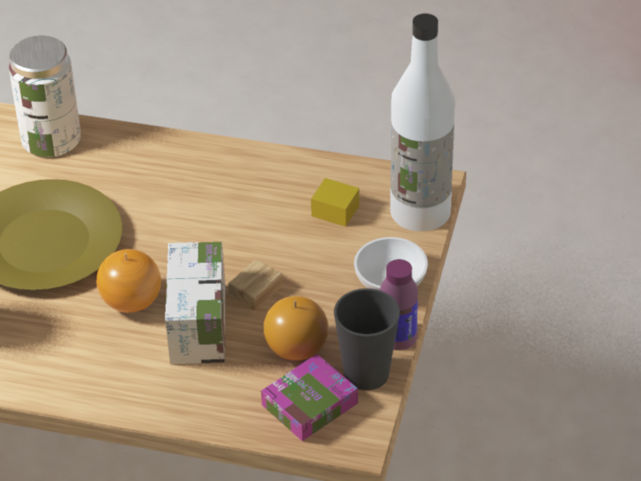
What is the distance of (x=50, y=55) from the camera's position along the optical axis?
2.44 m

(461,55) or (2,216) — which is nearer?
(2,216)

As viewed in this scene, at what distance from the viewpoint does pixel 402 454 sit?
2.95m

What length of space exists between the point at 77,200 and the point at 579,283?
106.3cm

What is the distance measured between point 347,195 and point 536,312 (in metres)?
0.83

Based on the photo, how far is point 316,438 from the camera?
85.79 inches

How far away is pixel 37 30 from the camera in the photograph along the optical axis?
371.3cm

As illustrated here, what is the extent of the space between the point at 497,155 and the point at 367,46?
0.38m

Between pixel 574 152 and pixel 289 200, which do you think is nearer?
pixel 289 200

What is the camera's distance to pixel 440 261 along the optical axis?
2.38m

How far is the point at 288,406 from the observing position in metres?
2.18

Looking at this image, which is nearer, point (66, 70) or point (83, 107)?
point (66, 70)

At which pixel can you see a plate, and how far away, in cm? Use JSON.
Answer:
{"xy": [54, 232], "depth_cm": 241.8}

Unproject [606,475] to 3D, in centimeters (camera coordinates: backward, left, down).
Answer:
(-291.7, -43.1, 35.5)

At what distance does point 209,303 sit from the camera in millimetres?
2227

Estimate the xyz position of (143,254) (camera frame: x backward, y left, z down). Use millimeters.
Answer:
(-2302, 211, 17)

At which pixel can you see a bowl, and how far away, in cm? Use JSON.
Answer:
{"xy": [382, 253], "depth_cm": 236.8}

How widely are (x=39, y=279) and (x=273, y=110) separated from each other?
124.4cm

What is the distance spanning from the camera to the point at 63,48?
8.037 feet
